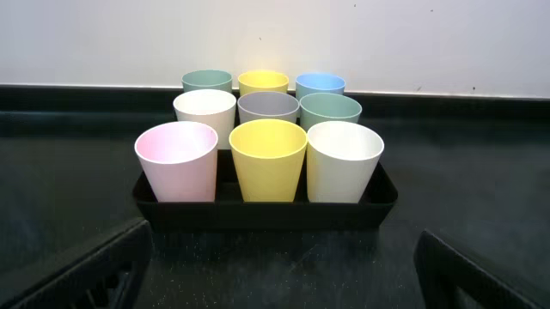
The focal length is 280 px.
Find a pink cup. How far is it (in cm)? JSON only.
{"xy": [174, 147], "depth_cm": 29.6}
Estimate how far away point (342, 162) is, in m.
0.253
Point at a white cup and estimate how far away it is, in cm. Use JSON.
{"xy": [346, 145], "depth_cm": 30.9}
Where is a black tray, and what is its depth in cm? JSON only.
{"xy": [228, 214], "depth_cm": 27.4}
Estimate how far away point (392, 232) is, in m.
0.293
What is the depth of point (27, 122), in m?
0.486
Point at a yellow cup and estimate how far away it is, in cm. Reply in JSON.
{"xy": [268, 141], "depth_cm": 30.7}
